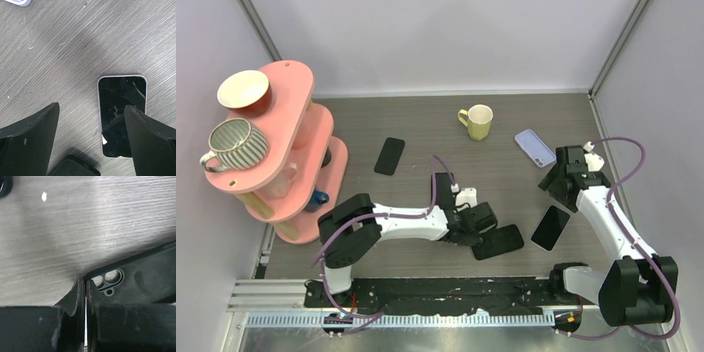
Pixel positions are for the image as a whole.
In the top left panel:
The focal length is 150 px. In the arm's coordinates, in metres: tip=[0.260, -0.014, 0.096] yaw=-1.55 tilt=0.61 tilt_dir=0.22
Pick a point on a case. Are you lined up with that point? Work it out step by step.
Case: at (73, 170)
Where the gripper would land, going straight down: (99, 88)
Offset right in the image ≈ -0.045 m
Offset up in the image ≈ -0.163 m
Image right, in the arm's axes = (cos(yaw), sin(yaw)) = (cos(-1.55), sin(-1.55)) = (0.021, -1.000)
Image up, in the arm's axes = (-sin(yaw), cos(yaw)) = (1.000, 0.021)
Move = offset right × image right + offset up × image up = -0.045 × (0.021, -1.000) + (-0.163) × (1.000, 0.021) = (-0.164, 0.042) m
Target = tip + move = (0.260, -0.014) + (-0.164, 0.042) = (0.096, 0.028) m
Length of the move = √((-0.164)² + 0.042²) = 0.169 m
Lined up (within 0.02 m)? 0.169 ≥ 0.02, so no
